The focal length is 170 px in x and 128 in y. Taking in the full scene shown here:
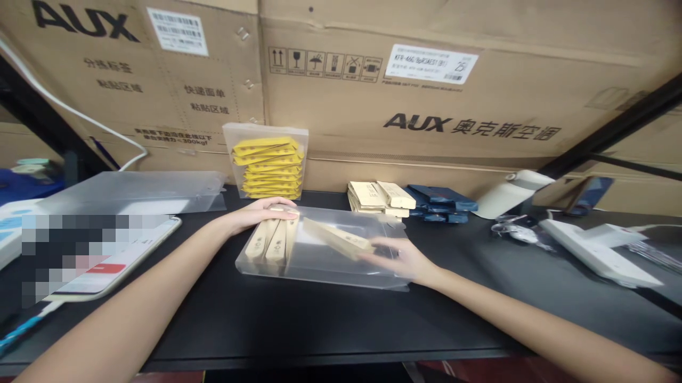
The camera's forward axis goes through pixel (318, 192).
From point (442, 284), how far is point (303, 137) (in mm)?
385

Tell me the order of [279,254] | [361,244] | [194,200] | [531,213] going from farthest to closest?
[531,213], [194,200], [361,244], [279,254]

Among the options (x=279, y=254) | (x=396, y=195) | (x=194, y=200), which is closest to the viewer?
(x=279, y=254)

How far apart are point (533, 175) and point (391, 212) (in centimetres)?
34.1

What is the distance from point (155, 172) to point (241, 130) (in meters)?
0.258

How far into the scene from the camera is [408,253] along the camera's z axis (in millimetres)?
257

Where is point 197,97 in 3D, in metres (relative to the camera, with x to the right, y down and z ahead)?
(-0.217, -0.225, 0.300)

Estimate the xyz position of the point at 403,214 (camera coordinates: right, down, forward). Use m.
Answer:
(0.188, 0.064, 0.372)

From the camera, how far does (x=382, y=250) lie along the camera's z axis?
0.865 ft

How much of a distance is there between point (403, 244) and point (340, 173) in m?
0.260

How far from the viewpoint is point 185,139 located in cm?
36.1

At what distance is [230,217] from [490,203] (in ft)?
2.066

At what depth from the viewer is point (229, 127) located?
289 mm

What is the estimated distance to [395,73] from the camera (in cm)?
27.8

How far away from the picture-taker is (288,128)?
310mm

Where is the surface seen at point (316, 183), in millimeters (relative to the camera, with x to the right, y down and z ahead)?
(-8, -31, 460)

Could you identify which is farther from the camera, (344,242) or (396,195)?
(396,195)

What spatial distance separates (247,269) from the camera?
0.238m

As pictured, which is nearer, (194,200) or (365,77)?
(365,77)

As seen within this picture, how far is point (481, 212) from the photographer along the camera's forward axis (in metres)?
0.468

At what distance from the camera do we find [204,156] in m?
0.393

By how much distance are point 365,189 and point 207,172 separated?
0.385 metres

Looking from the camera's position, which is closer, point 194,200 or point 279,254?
point 279,254
